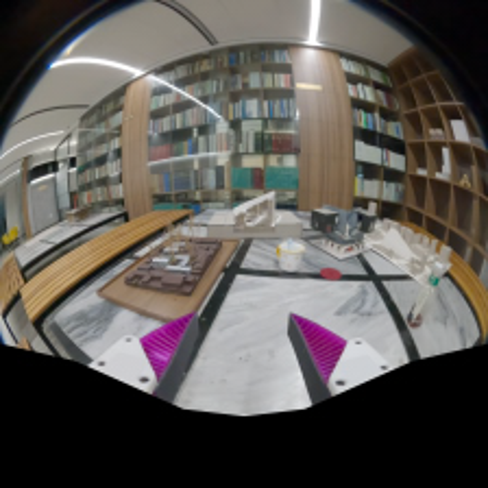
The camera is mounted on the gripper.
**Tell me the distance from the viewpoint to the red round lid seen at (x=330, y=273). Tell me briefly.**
0.695 meters.

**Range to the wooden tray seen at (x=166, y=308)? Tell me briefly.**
Approximately 0.534 meters.

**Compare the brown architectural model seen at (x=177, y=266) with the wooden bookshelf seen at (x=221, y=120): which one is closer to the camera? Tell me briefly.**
That's the brown architectural model.

